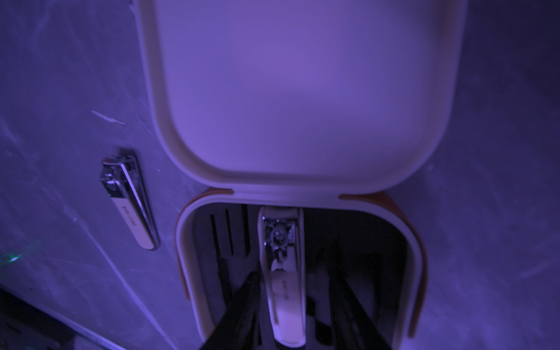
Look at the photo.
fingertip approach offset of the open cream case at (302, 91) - 2.2 cm
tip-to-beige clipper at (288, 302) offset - right by 0.2 cm / down by 1.0 cm / back by 0.2 cm
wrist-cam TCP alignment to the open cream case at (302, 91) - right by 0.7 cm / up by 8.0 cm
